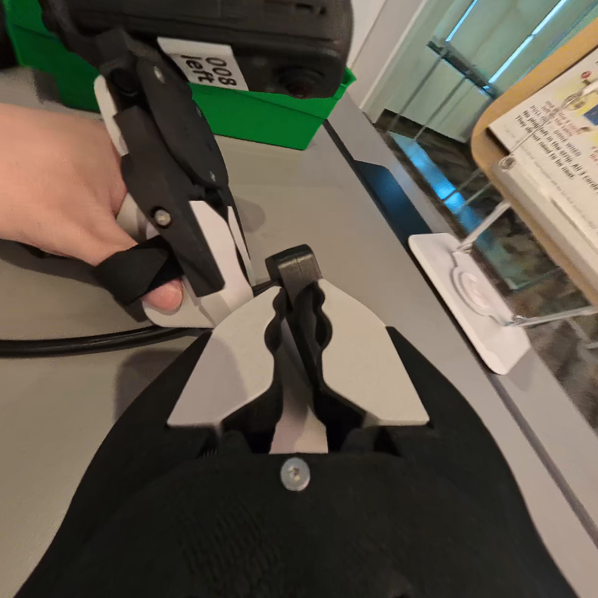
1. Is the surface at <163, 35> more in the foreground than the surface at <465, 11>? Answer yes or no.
yes
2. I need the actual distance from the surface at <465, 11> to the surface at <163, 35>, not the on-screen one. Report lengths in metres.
about 4.577 m
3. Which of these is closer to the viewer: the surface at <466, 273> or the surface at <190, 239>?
the surface at <190, 239>
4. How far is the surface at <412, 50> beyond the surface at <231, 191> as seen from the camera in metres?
about 2.301 m
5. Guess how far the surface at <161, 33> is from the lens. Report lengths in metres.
about 0.099 m
